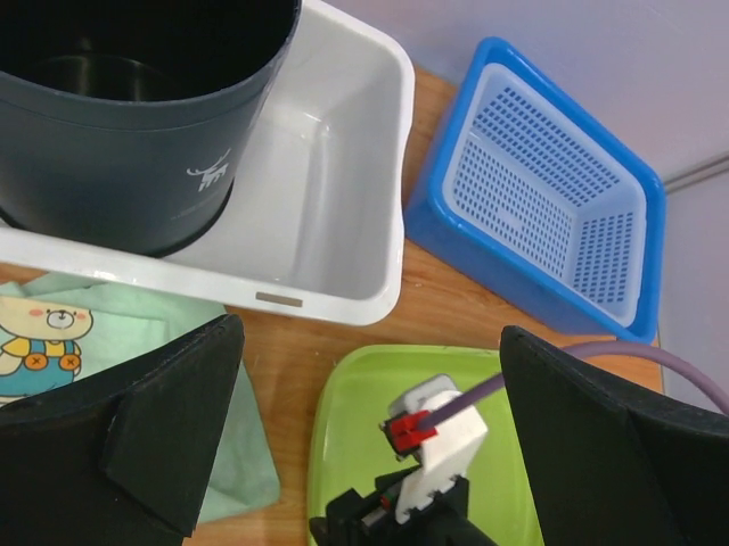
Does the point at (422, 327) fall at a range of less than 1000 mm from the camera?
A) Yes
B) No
A
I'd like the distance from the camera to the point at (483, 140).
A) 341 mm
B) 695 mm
B
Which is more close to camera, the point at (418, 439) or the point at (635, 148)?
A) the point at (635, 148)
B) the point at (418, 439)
B
